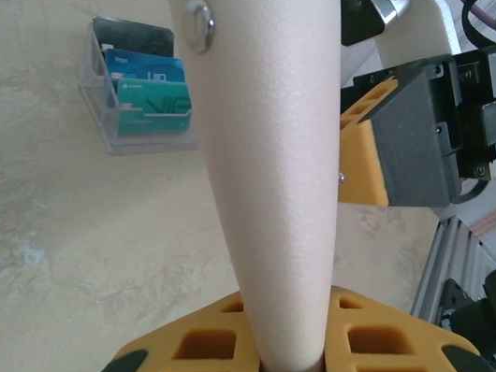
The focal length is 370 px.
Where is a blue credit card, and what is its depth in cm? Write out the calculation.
Pixel: (125, 64)
Endpoints: (144, 79), (145, 53)
Size in pixels = sqrt((145 - 144)**2 + (79 - 53)**2) = 26 px
Physical size ~ 2.7 cm
Distance = focal length * physical size / size in pixels = 370 * 2.7 / 26 = 38.4 cm
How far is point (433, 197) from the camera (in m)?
0.15
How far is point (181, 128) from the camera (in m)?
0.42
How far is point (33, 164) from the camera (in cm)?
30.3
